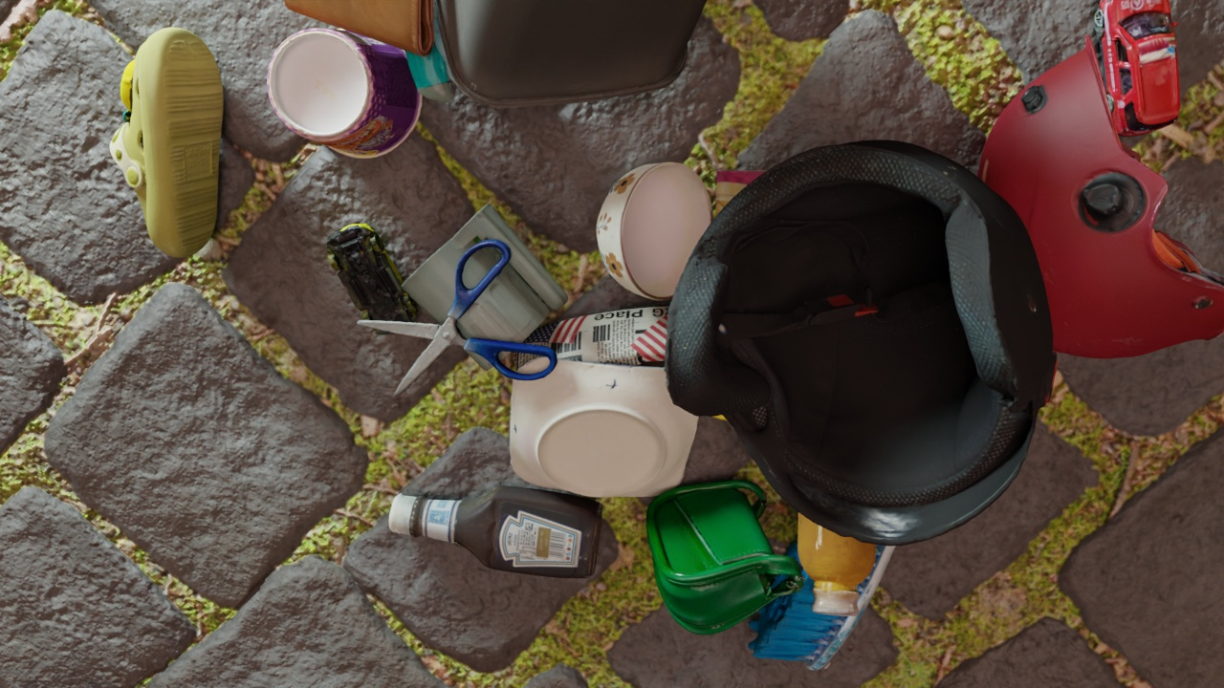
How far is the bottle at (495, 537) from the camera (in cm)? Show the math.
Edge pixels: (389, 513), (599, 540)
True size parallel to the image plane ≈ 19.9 cm
Size in pixels = √((599 − 389)² + (540 − 513)²) = 212 px
Focal length ≈ 880 px
Depth = focal length × true size / size in pixels = 880 × 19.9 / 212 = 82.6 cm
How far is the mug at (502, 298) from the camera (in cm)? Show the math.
Edge pixels: (440, 246), (526, 338)
True size parallel to the image plane ≈ 10.7 cm
Size in pixels = √((526 − 440)² + (338 − 246)²) = 126 px
Depth = focal length × true size / size in pixels = 880 × 10.7 / 126 = 74.7 cm
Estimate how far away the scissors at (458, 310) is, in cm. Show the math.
Edge pixels: (358, 323), (510, 259)
True size parallel to the image plane ≈ 13.5 cm
Size in pixels = √((510 − 358)² + (323 − 259)²) = 165 px
Depth = focal length × true size / size in pixels = 880 × 13.5 / 165 = 72.0 cm
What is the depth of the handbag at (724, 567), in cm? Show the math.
Edge pixels: (678, 486), (744, 620)
True size parallel to the image plane ≈ 13.1 cm
Size in pixels = √((744 − 678)² + (620 − 486)²) = 149 px
Depth = focal length × true size / size in pixels = 880 × 13.1 / 149 = 77.4 cm
